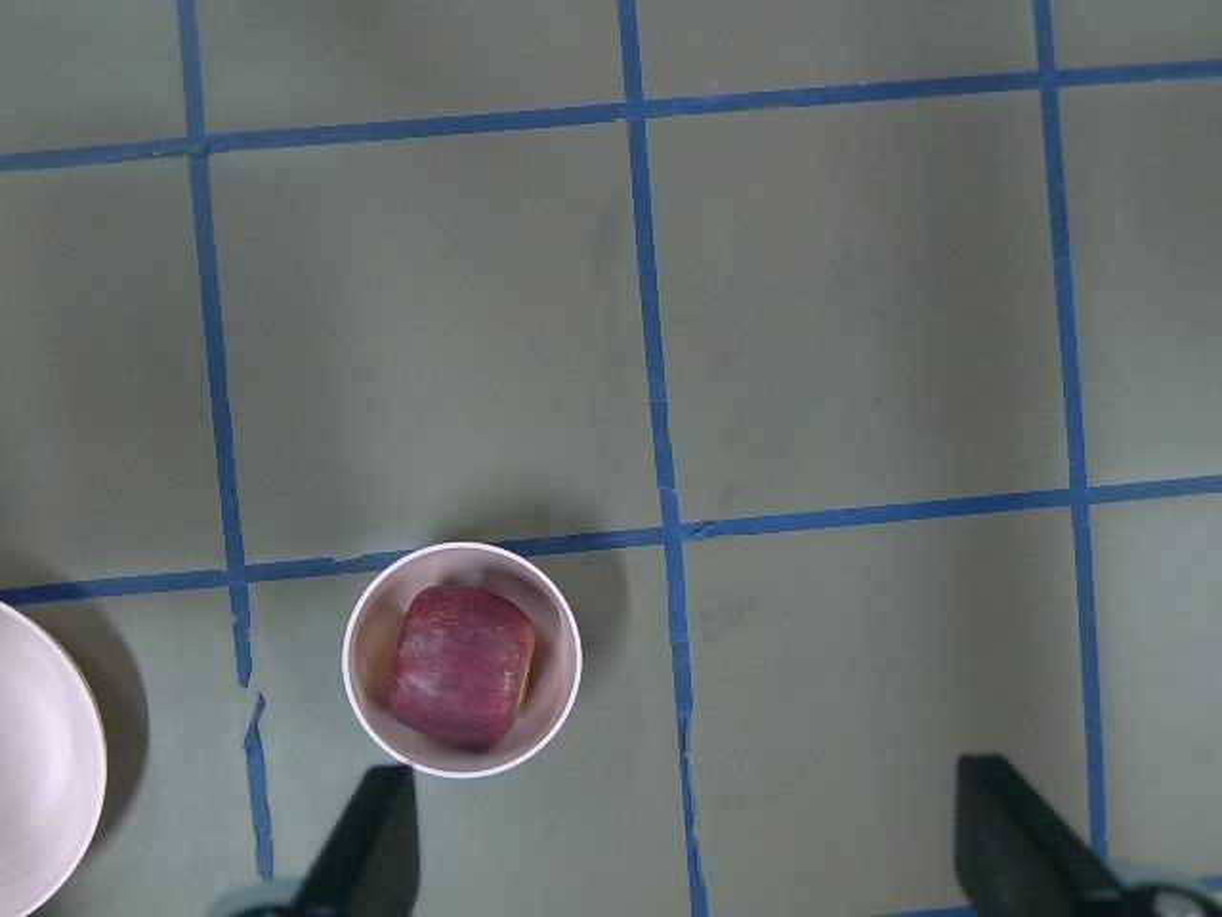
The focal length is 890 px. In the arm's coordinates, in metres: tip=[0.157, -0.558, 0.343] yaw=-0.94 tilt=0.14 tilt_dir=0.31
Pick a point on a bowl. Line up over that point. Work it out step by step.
Bowl: pixel (489, 568)
Where the gripper would land: (616, 581)
Offset right in the picture ≈ -0.068 m
Offset up in the picture ≈ 0.012 m
Picture right, in the arm's axes = (cos(yaw), sin(yaw)) = (cos(-0.94), sin(-0.94)) = (0.590, -0.808)
Picture up, in the arm's axes = (-sin(yaw), cos(yaw)) = (0.808, 0.590)
Move = offset right · picture right + offset up · picture up = -0.068 · (0.590, -0.808) + 0.012 · (0.808, 0.590) = (-0.030, 0.062) m
New position = tip + move = (0.157, -0.558) + (-0.030, 0.062) = (0.127, -0.496) m
Distance to move = √((-0.030)² + 0.062²) = 0.069 m
Lined up before moving (within 0.02 m)? 0.069 ≥ 0.02, so no
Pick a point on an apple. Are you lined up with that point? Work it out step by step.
Apple: pixel (464, 654)
Where the gripper would land: (616, 581)
Offset right in the picture ≈ -0.079 m
Offset up in the picture ≈ -0.028 m
Picture right, in the arm's axes = (cos(yaw), sin(yaw)) = (cos(-0.94), sin(-0.94)) = (0.590, -0.808)
Picture up, in the arm's axes = (-sin(yaw), cos(yaw)) = (0.808, 0.590)
Move = offset right · picture right + offset up · picture up = -0.079 · (0.590, -0.808) + (-0.028) · (0.808, 0.590) = (-0.069, 0.047) m
New position = tip + move = (0.157, -0.558) + (-0.069, 0.047) = (0.088, -0.511) m
Distance to move = √((-0.069)² + 0.047²) = 0.083 m
Lined up (within 0.02 m)? 0.083 ≥ 0.02, so no
